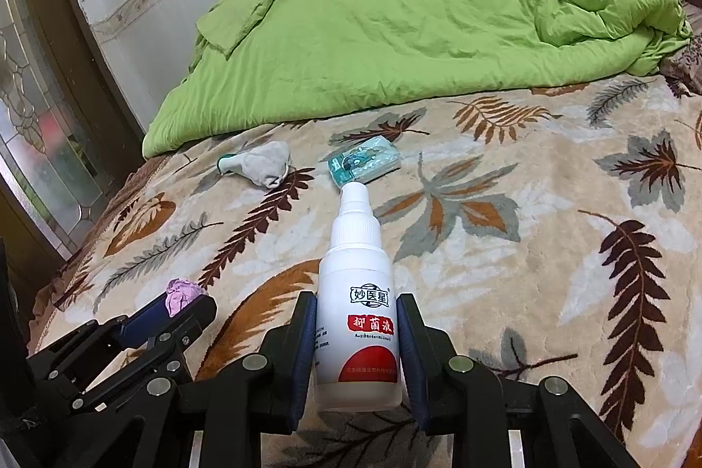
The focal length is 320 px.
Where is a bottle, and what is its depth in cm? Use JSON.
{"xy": [357, 354], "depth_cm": 9.7}
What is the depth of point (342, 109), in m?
0.539
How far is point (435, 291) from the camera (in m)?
0.224
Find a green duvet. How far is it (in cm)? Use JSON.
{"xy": [436, 1], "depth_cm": 50.7}
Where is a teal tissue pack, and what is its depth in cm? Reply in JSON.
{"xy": [375, 157], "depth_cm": 35.1}
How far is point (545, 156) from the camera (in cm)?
28.3
